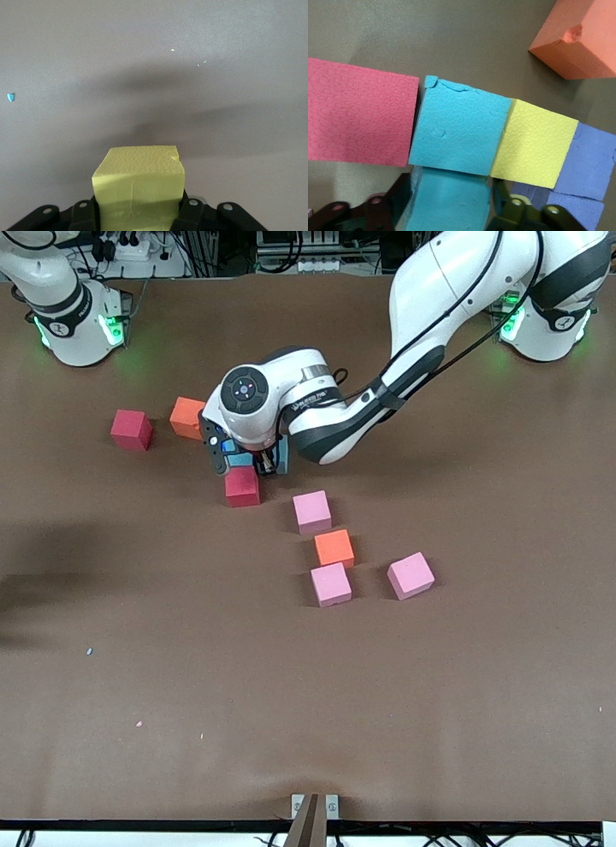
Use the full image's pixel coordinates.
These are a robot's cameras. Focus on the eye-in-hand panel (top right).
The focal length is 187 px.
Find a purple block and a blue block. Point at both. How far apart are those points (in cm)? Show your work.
Purple block: at (591, 161), depth ≈ 16.1 cm
Blue block: at (459, 130), depth ≈ 12.5 cm
Difference in the image plane ≈ 11.8 cm
Depth difference = 16.1 − 12.5 = 3.6 cm
Distance = √(difference in the image plane² + depth difference²) = √(11.8² + 3.6²) = 12.3 cm
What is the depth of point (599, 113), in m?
0.23
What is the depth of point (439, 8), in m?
0.17
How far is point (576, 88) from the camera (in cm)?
21.5
